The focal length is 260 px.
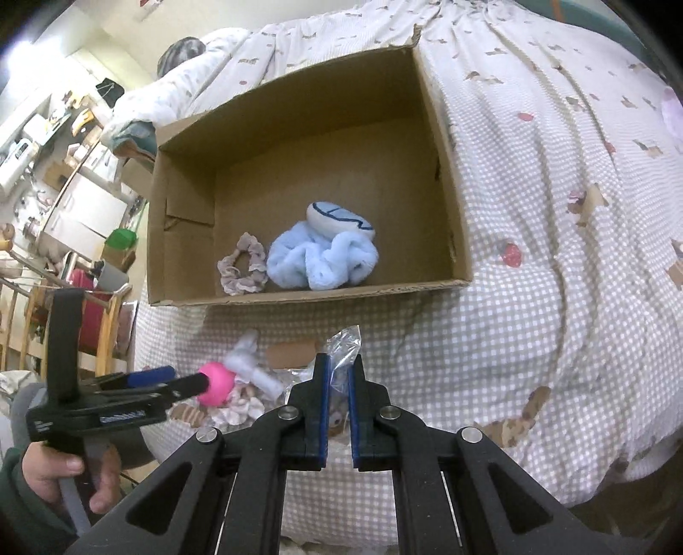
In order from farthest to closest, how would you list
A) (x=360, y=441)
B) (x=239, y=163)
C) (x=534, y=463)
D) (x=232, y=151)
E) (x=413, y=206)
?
(x=239, y=163), (x=232, y=151), (x=413, y=206), (x=534, y=463), (x=360, y=441)

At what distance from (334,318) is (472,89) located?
0.374m

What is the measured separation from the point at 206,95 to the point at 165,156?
0.504m

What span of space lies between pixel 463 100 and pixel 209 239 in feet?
1.279

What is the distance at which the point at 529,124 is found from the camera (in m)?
0.202

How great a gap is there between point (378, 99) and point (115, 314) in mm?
1699

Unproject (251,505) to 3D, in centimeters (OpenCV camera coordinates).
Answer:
(-1.8, 4.4, 4.0)

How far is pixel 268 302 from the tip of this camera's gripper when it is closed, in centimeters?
7.1

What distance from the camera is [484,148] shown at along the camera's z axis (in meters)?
0.227

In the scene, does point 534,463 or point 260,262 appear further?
point 260,262

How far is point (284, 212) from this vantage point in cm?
27.3

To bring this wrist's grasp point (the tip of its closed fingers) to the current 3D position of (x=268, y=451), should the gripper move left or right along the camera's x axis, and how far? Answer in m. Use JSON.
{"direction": "left", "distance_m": 0.020}

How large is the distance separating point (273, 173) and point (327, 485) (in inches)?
12.72

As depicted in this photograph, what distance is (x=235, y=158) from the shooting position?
0.282 metres

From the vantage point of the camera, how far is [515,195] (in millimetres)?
203

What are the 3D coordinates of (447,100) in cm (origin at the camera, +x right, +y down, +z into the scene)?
(14.5, -26.3, 25.9)

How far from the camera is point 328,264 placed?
20.3 centimetres

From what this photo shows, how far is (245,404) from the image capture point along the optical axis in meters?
0.218

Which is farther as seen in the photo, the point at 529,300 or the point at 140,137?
the point at 140,137

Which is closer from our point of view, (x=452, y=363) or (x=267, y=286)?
(x=452, y=363)

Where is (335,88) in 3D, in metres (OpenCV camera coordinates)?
(-0.004, -0.182, 0.178)

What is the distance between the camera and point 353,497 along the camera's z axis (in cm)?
16.3

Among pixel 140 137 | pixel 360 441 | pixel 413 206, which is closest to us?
pixel 360 441

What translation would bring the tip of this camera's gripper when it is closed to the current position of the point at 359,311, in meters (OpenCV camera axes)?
(0.015, -0.024, 0.084)

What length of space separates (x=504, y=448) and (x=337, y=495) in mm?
134

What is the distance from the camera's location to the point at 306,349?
0.721 feet

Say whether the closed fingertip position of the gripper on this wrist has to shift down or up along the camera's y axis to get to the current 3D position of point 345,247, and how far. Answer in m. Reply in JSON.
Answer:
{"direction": "up", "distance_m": 0.074}
